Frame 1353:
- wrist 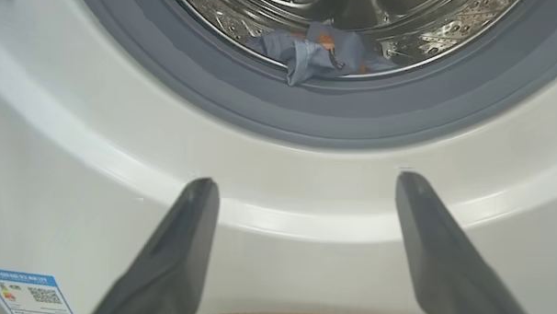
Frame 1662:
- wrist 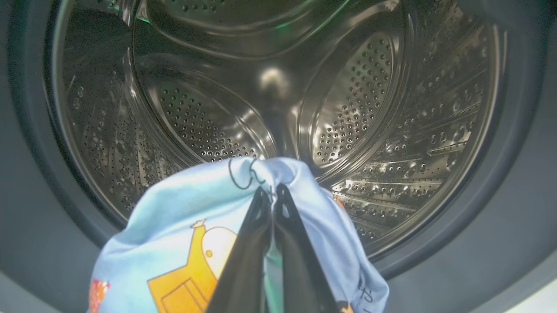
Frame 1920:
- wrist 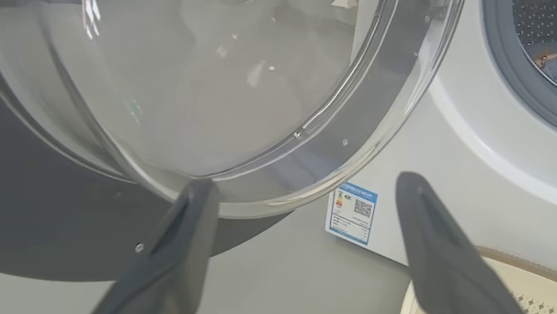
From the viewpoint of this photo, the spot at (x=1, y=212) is 0.202 metres away.
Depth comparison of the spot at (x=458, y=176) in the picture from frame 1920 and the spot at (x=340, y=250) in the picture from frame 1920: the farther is the spot at (x=340, y=250) in the picture from frame 1920.
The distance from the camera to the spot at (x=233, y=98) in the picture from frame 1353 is 0.289 metres.
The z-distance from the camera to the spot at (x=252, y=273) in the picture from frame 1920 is 0.672 metres.
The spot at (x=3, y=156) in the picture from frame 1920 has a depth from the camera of 0.186 metres.
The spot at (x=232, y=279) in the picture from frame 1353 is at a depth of 0.389 metres.
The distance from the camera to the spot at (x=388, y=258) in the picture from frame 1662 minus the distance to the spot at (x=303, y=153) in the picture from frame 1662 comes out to -0.196 metres.
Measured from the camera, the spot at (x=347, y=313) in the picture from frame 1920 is 0.623 metres away.
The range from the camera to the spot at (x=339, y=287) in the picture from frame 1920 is 0.656 metres.
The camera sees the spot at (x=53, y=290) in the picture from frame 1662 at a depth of 0.109 metres.
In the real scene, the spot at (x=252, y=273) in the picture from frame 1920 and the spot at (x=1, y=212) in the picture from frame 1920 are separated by 0.499 metres, point to point.
